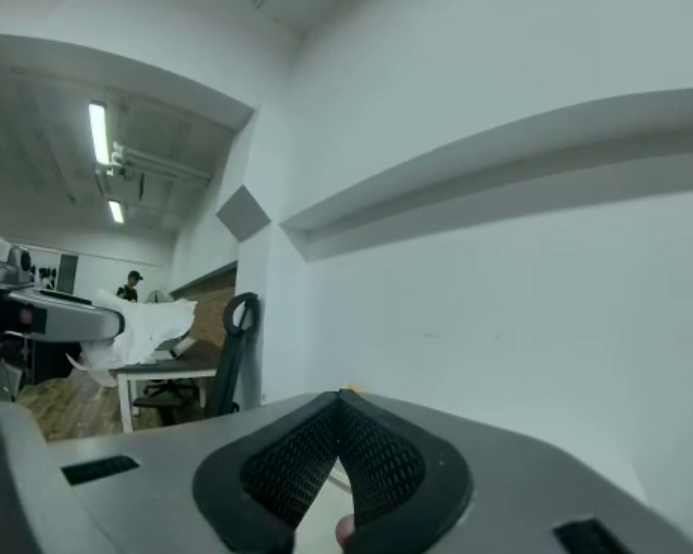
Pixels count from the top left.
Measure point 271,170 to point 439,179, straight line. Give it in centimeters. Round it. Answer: It comes to 71 cm.
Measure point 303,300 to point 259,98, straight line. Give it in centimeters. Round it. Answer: It comes to 111 cm.
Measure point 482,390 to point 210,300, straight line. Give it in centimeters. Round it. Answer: It comes to 243 cm.
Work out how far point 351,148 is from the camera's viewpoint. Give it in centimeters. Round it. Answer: 68 cm.
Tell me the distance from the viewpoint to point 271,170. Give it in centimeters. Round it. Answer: Its depth is about 94 cm.
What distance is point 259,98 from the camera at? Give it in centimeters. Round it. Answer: Its depth is about 101 cm.
